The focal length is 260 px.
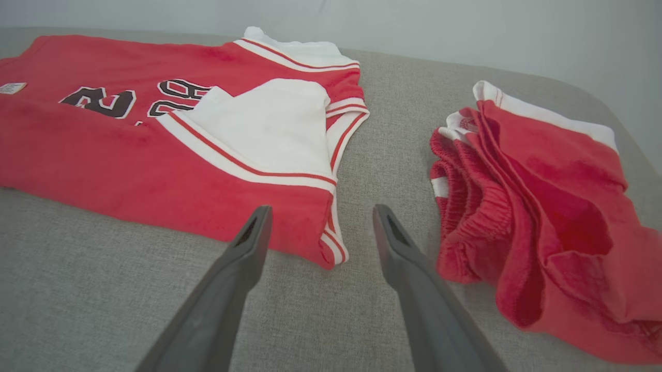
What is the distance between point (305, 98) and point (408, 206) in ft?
0.43

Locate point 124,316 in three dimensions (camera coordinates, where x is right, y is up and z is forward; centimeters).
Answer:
(-12.3, -8.0, 14.7)

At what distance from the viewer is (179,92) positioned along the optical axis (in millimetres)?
246

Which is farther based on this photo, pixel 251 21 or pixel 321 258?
pixel 251 21

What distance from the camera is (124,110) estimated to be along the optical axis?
9.00 inches

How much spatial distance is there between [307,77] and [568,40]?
47.9cm

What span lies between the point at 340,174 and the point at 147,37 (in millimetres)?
340

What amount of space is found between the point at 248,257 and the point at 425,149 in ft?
0.62

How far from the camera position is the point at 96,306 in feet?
0.49

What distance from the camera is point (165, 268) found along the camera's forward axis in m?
0.16

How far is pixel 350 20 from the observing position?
0.45 metres

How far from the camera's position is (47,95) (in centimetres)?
24.0

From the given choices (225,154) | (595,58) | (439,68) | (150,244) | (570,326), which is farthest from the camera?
(595,58)

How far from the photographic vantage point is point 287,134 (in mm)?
210

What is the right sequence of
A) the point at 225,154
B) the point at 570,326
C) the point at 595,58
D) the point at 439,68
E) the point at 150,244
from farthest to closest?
the point at 595,58, the point at 439,68, the point at 225,154, the point at 150,244, the point at 570,326

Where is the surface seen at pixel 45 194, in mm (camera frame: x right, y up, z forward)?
(-208, -8, 177)

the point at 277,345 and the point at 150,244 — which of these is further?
the point at 150,244

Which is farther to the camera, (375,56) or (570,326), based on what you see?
(375,56)

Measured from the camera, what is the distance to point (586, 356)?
0.480 ft

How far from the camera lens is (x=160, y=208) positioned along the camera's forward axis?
17.2 centimetres

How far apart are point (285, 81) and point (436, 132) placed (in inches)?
5.59

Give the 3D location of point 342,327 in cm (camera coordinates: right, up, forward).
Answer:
(0.8, -8.5, 14.9)

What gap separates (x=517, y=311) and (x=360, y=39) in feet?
1.61
